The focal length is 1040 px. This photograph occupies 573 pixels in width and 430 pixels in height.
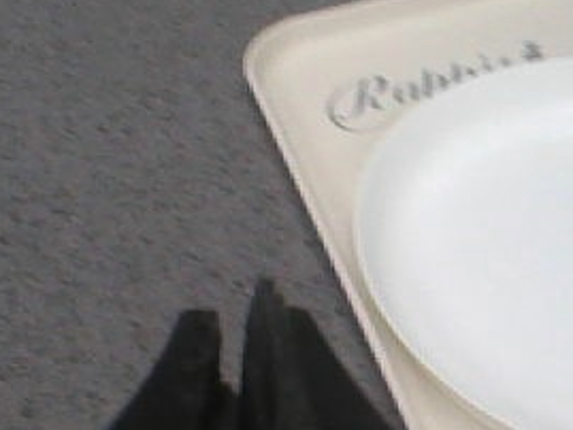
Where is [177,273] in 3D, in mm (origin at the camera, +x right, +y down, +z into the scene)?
(-39, 21, 377)

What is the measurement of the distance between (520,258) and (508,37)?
13.4 centimetres

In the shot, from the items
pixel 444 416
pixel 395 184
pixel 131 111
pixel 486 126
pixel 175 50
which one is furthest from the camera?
pixel 175 50

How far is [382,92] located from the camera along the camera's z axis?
44.0 centimetres

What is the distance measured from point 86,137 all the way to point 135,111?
25mm

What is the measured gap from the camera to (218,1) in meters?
0.501

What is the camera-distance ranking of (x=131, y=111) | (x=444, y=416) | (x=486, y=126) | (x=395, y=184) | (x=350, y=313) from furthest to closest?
(x=131, y=111)
(x=486, y=126)
(x=395, y=184)
(x=350, y=313)
(x=444, y=416)

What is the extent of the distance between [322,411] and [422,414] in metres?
0.238

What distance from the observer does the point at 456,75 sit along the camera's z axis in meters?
0.445

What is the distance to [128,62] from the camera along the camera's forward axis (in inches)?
18.49

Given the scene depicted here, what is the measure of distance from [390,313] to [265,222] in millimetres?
77

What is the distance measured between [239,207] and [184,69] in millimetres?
95

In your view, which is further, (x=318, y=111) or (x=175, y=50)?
(x=175, y=50)

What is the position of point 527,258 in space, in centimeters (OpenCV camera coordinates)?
(8.3, 1.5, 36.7)

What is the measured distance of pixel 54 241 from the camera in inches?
15.42

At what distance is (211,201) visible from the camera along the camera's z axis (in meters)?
0.402

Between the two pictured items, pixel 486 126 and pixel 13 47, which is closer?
pixel 486 126

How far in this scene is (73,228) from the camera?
39.6cm

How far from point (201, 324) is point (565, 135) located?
318 mm

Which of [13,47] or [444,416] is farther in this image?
[13,47]

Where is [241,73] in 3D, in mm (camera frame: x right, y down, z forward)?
(-20, -63, 459)

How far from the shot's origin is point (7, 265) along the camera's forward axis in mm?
384

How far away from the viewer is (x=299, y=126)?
0.428 metres
